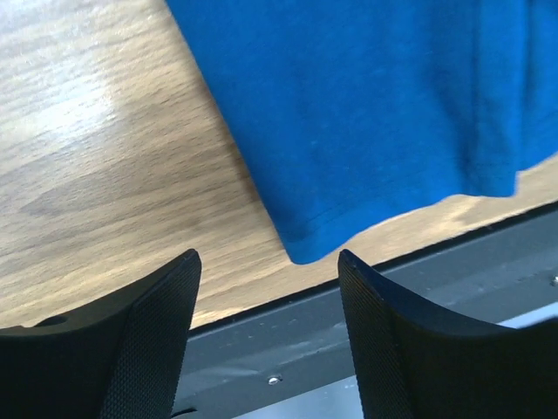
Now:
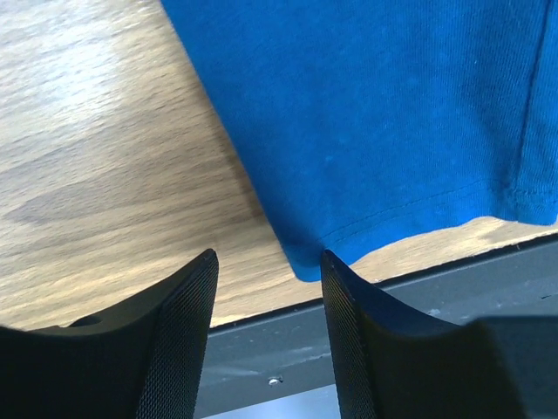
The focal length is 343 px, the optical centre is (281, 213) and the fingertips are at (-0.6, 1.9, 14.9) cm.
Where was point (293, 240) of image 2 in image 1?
[287, 224]
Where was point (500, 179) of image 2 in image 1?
[463, 156]
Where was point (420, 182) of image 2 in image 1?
[395, 163]
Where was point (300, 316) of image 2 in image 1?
[295, 308]
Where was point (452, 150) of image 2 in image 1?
[419, 132]
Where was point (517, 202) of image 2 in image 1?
[480, 176]
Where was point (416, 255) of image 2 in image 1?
[399, 239]
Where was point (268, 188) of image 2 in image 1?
[261, 174]
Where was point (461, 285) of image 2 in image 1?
[443, 271]
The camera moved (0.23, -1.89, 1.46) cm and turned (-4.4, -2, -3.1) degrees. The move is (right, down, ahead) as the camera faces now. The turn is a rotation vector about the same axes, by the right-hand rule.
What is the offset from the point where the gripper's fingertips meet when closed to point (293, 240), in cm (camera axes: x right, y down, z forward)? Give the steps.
Same point in image 1: (287, 224)
Lens distortion: small
Corrected for the turn = (287, 224) rotated by (4.4, 2, 3.1) degrees = (299, 198)
Parallax in y = 198 - 240 = -42 px
Pixels from centre = 198 - 213 = -15 px
Depth = (focal length · move down - pixels from centre · move ahead) / parallax = (343 · (-1.89) - (-15) · 1.46) / (-42) = (-648.27 - (-21.9)) / (-42) = -626.37 / (-42) = 14.9 cm
Right of the camera = (x - centre x) · depth / focal length = (293 - 281) · 14.9 / 343 = 0.5 cm
Down from the camera = (y - centre y) · depth / focal length = (240 - 213) · 14.9 / 343 = 1.2 cm
Offset = (right, down, depth) - fingertips = (0.5, 1.2, 14.9) - (-0.6, 1.9, 14.9) = (1.1, -0.7, 0.0) cm
Between the fingers? maybe
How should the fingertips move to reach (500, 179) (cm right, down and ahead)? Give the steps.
Same point in image 1: (463, 156)
Lens distortion: small
Corrected for the turn = (463, 156) rotated by (4.4, 2, 3.1) degrees = (485, 138)
Parallax in y = 138 - 179 = -41 px
Pixels from centre = 138 - 213 = -75 px
Depth = (focal length · move down - pixels from centre · move ahead) / parallax = (343 · (-1.89) - (-75) · 1.46) / (-41) = (-648.27 - (-109.5)) / (-41) = -538.77 / (-41) = 13.1 cm
Right of the camera = (x - centre x) · depth / focal length = (500 - 281) · 13.1 / 343 = 8.4 cm
Down from the camera = (y - centre y) · depth / focal length = (179 - 213) · 13.1 / 343 = -1.3 cm
Offset = (right, down, depth) - fingertips = (8.4, -1.3, 13.1) - (-0.6, 1.9, 14.9) = (9.0, -3.2, -1.8) cm
Between the fingers? no
